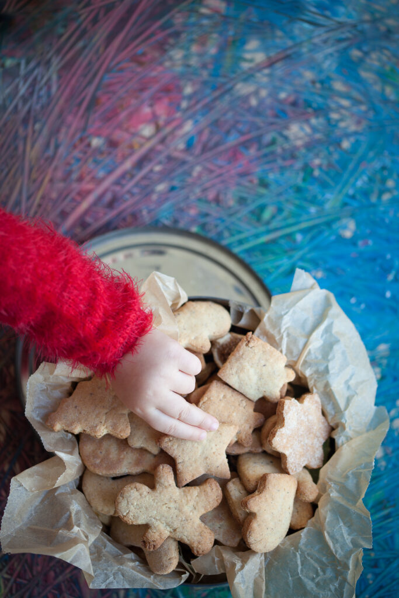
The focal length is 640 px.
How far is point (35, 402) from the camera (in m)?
0.415
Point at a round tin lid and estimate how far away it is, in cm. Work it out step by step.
Location: (173, 262)
Opposite edges: (19, 339), (234, 254)
Size in the image = sqrt((234 - 19)**2 + (339 - 254)**2) = 231 px
Real size ~ 18.1 cm
Distance from the camera = focal length * real size / size in the image = 640 * 18.1 / 231 = 50.1 cm
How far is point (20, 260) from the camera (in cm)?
34.4
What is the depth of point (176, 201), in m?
0.552
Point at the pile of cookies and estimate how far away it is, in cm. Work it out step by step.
Location: (214, 468)
Opposite edges: (86, 499), (319, 401)
Size in the image = sqrt((319 - 86)**2 + (499 - 401)**2) = 253 px
Real size ~ 16.0 cm
Distance from the camera = focal length * real size / size in the image = 640 * 16.0 / 253 = 40.5 cm
